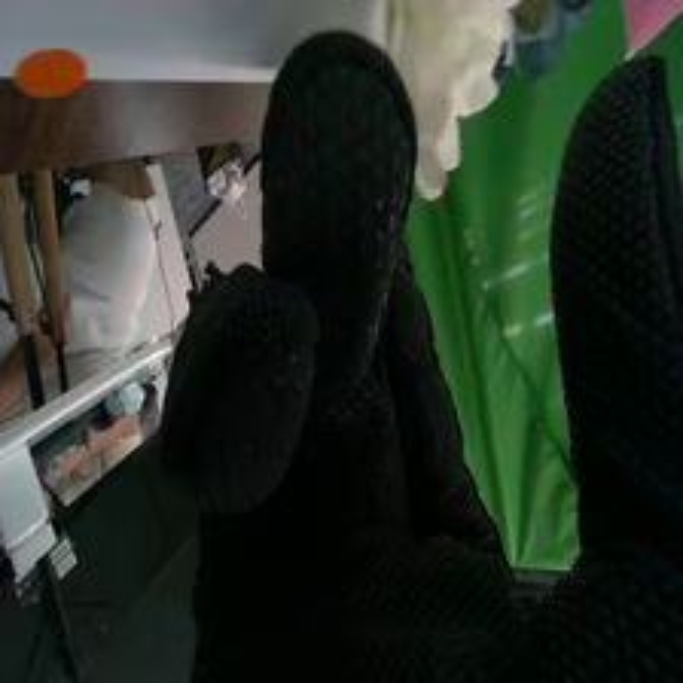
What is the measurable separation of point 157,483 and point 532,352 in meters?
1.16

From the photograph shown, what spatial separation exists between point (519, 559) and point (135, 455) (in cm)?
128.3

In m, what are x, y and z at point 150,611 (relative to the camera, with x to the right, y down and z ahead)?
(-0.381, 0.301, 0.671)

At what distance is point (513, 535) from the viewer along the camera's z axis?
4.236ft

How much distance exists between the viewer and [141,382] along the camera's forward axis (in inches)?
28.31

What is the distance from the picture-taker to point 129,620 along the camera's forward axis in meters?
0.64

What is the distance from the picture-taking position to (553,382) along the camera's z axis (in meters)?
1.18

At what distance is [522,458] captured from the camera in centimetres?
125.1

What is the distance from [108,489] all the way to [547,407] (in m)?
1.29

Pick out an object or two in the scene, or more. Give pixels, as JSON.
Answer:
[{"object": "cream flower", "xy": [443, 68]}]

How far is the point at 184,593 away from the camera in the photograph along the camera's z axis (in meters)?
0.72

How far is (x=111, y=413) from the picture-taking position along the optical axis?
699 mm

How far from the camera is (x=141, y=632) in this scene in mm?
651

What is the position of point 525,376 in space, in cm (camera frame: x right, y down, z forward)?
(63.9, 7.5, 121.2)

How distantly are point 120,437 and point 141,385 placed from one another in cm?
7.5
